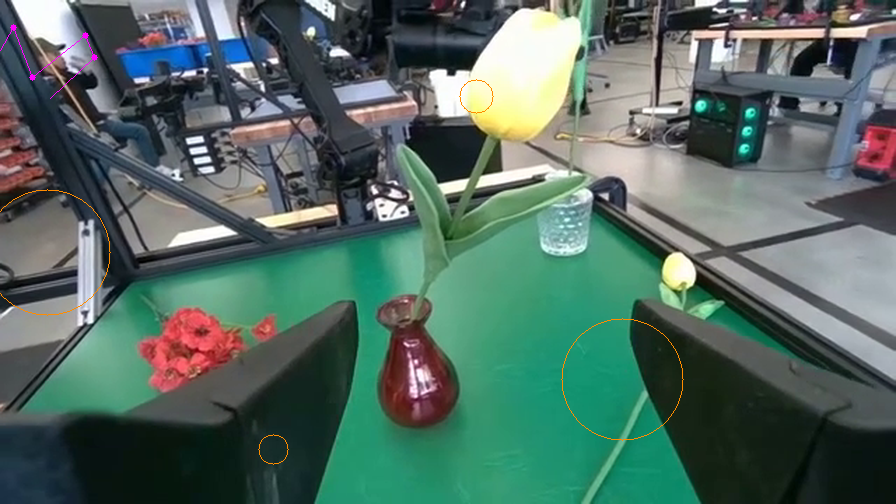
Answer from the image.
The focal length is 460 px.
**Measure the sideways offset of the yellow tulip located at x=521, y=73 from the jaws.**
right 0.015 metres

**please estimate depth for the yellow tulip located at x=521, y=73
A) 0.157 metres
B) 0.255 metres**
A

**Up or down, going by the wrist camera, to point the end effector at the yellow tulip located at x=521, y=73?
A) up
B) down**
A

